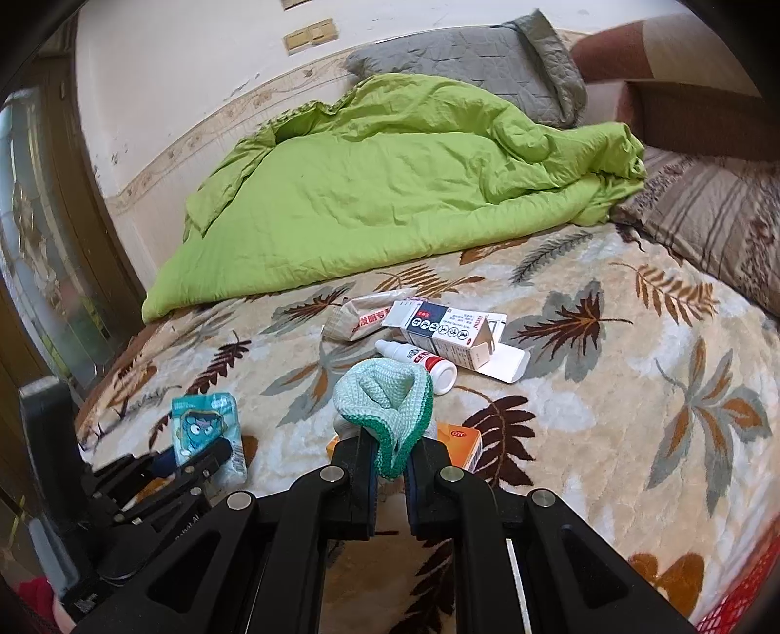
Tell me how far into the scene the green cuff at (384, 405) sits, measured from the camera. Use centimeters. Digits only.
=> 11.0
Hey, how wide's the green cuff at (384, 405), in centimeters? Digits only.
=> 2.9
